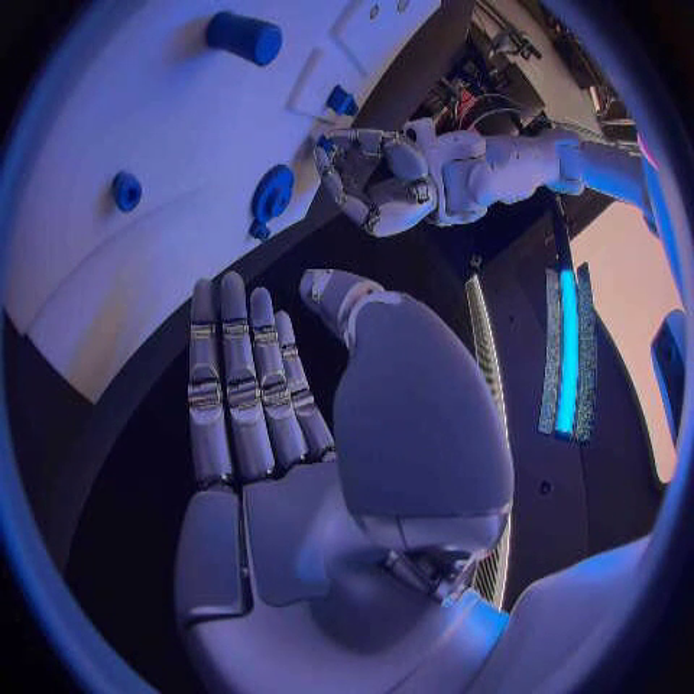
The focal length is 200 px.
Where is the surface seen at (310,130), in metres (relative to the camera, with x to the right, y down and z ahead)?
(-0.035, -0.194, 0.168)

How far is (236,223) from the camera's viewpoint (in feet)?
0.578

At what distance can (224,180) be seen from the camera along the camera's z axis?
12.0 cm

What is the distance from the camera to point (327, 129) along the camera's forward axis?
0.192 metres

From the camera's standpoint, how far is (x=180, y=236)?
112mm

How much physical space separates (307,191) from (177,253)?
236 millimetres

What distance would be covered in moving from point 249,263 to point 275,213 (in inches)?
3.97

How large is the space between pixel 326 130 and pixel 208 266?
0.644 feet

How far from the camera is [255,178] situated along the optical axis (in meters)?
0.154

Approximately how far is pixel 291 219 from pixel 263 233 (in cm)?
11.8

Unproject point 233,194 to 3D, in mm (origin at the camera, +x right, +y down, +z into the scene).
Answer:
(-98, -110, 142)

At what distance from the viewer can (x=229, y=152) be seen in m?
0.104

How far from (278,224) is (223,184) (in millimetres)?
166

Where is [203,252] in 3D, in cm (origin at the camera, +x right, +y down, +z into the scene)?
(-13.4, -7.2, 15.3)

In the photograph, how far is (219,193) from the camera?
0.124m

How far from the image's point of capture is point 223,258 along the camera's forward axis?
0.636ft

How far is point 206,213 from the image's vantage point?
4.92 inches
